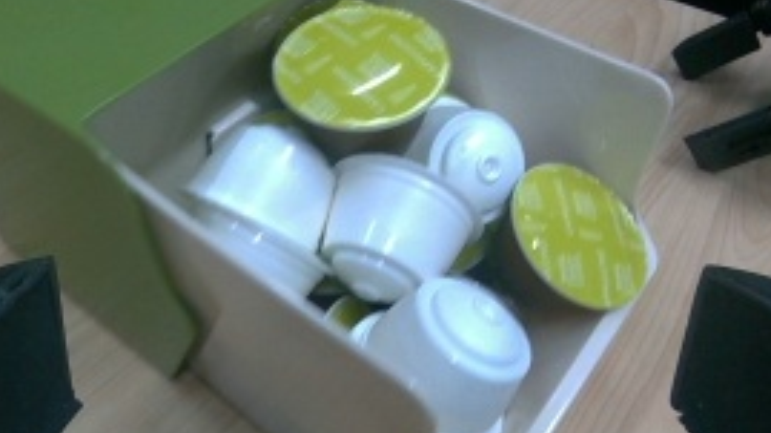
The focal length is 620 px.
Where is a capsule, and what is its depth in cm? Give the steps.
Location: (402, 213)
Opposite edges: (345, 284), (425, 172)
Size in pixels = √((425 - 345)² + (284 - 172)²) = 138 px
Actual size ≈ 4.1 cm
Distance from the camera = focal length · actual size / size in pixels = 620 · 4.1 / 138 = 18.4 cm
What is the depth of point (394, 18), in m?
0.197
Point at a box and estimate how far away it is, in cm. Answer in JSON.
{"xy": [305, 365], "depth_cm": 15.7}
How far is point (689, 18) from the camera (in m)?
0.415
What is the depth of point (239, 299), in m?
0.158
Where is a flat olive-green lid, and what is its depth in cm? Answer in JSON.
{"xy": [93, 21], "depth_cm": 19.0}
